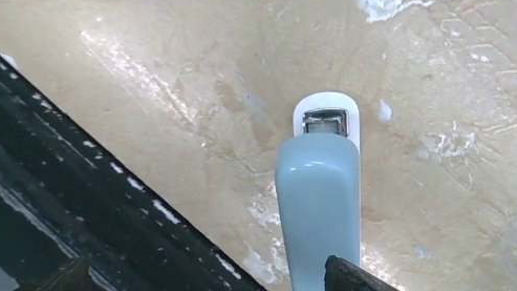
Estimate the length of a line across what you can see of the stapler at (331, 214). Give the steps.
Real size ≈ 2.8 cm
Edges: (279, 214), (360, 214)
Size in pixels = 360 - 279 = 81 px
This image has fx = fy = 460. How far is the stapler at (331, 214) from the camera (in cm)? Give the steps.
Distance = focal length · real size / size in pixels = 460 · 2.8 / 81 = 15.9 cm
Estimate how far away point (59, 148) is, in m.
0.260
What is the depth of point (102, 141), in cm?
25.5
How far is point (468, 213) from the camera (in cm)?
20.9
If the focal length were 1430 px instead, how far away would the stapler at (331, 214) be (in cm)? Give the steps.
Distance = focal length · real size / size in pixels = 1430 · 2.8 / 81 = 49.4 cm
